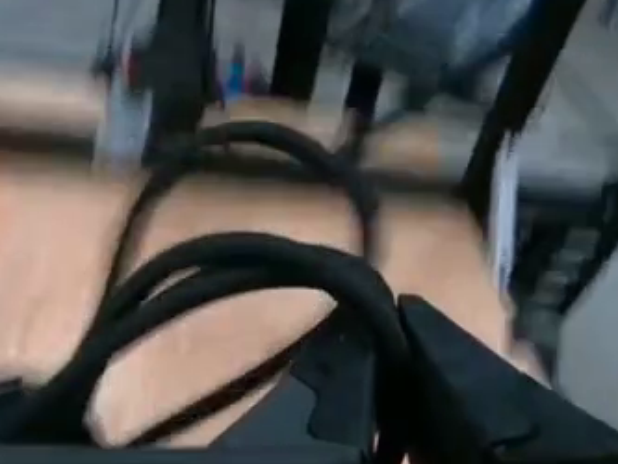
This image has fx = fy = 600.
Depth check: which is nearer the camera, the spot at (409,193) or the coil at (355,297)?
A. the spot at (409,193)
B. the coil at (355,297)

B

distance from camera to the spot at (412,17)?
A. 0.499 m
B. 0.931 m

B

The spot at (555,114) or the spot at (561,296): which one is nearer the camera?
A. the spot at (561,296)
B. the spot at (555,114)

A

